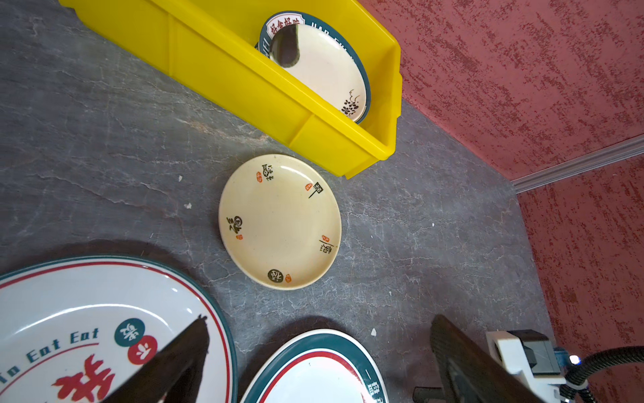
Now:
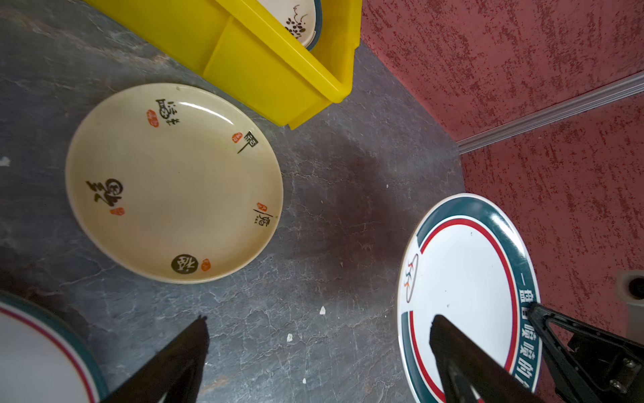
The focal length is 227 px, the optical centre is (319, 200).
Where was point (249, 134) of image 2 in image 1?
[316, 184]
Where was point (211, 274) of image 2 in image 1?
[291, 285]
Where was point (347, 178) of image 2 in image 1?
[394, 217]
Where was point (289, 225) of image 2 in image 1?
[345, 254]
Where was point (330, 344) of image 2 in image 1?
[381, 365]
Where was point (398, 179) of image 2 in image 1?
[445, 219]
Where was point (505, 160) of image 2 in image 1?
[573, 198]
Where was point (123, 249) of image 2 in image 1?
[243, 261]
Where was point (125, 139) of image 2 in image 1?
[244, 191]
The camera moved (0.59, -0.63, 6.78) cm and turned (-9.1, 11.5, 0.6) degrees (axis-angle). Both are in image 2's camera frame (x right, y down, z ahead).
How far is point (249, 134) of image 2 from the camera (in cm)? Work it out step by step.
In image 1: (316, 184)
Lens distortion: small
Without the rotation = (316, 184) rotated by (9.1, -11.5, -0.6) degrees = (269, 146)
Shift in x = 269 - 249 = 20 px
Pixels from centre = 269 - 319 = -50 px
Depth = (focal length * move right - pixels from centre * move ahead) / shift = (227 * 0.59 - (-50) * 6.78) / 20 = (133.93 - (-339)) / 20 = 472.93 / 20 = 23.6 cm
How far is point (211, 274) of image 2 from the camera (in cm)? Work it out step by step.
In image 1: (291, 285)
Lens distortion: small
Without the rotation = (291, 285) rotated by (9.1, -11.5, -0.6) degrees = (246, 249)
Shift in x = 246 - 211 = 35 px
Pixels from centre = 246 - 319 = -73 px
Depth = (focal length * move right - pixels from centre * move ahead) / shift = (227 * 0.59 - (-73) * 6.78) / 35 = (133.93 - (-494.94)) / 35 = 628.87 / 35 = 18.0 cm
